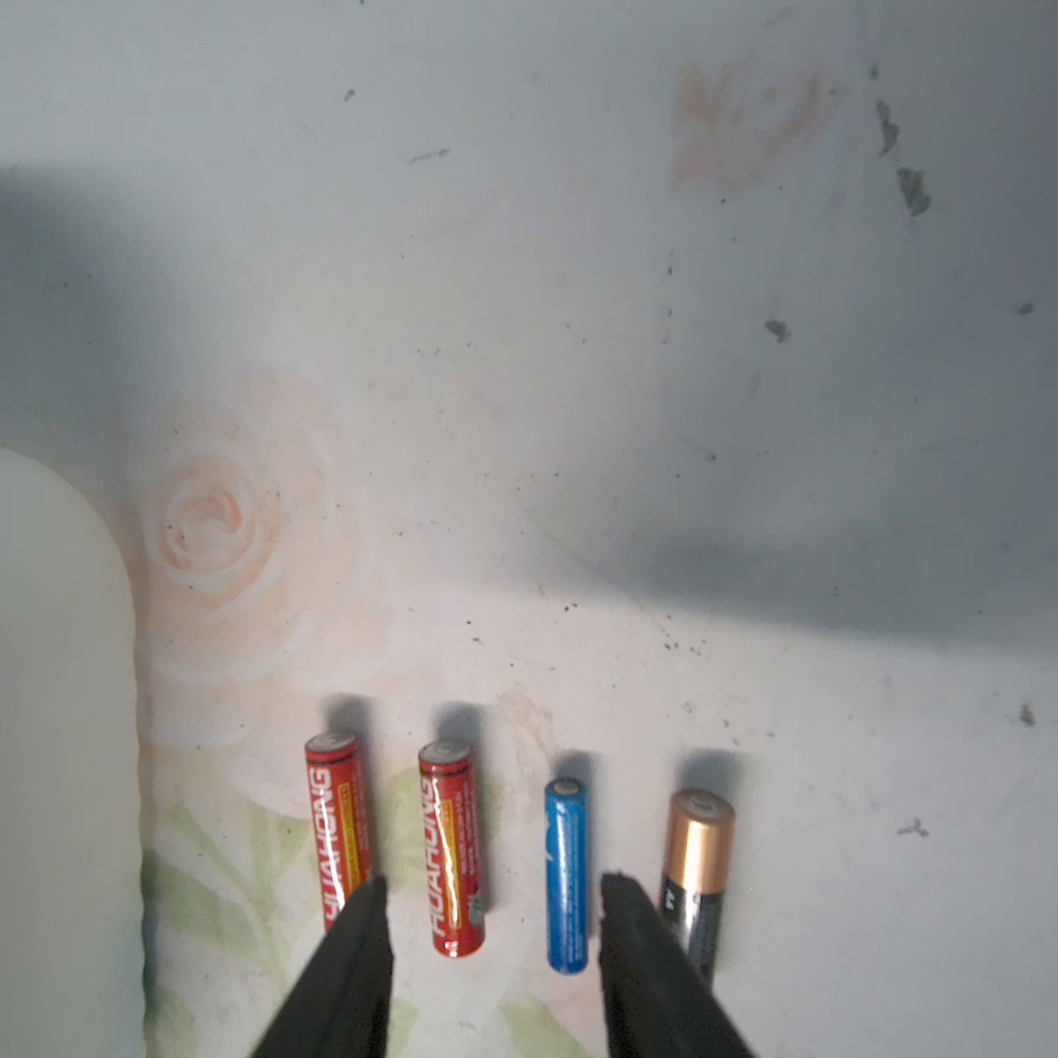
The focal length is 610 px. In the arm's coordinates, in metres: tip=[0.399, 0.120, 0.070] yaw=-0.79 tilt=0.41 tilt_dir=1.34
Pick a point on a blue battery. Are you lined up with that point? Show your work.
Blue battery: at (564, 796)
Where the gripper would land: (527, 741)
Error right in the picture ≈ 0.010 m
Error up in the picture ≈ -0.008 m
Picture right, in the arm's axes = (cos(yaw), sin(yaw)) = (cos(-0.79), sin(-0.79)) = (0.704, -0.710)
Picture up, in the arm's axes = (-sin(yaw), cos(yaw)) = (0.710, 0.704)
Move = error right × picture right + error up × picture up = 0.010 × (0.704, -0.710) + (-0.008) × (0.710, 0.704) = (0.001, -0.013) m
New position = tip + move = (0.399, 0.120) + (0.001, -0.013) = (0.400, 0.107) m
Distance to move = √(0.001² + (-0.013)²) = 0.013 m
Lined up (within 0.02 m)? 0.013 < 0.02, so yes
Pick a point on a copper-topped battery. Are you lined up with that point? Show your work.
Copper-topped battery: at (702, 819)
Where the gripper would land: (527, 741)
Error right in the picture ≈ 0.040 m
Error up in the picture ≈ -0.008 m
Picture right, in the arm's axes = (cos(yaw), sin(yaw)) = (cos(-0.79), sin(-0.79)) = (0.704, -0.710)
Picture up, in the arm's axes = (-sin(yaw), cos(yaw)) = (0.710, 0.704)
Move = error right × picture right + error up × picture up = 0.040 × (0.704, -0.710) + (-0.008) × (0.710, 0.704) = (0.022, -0.034) m
New position = tip + move = (0.399, 0.120) + (0.022, -0.034) = (0.421, 0.086) m
Distance to move = √(0.022² + (-0.034)²) = 0.040 m
Lined up (within 0.02 m)? 0.040 ≥ 0.02, so no
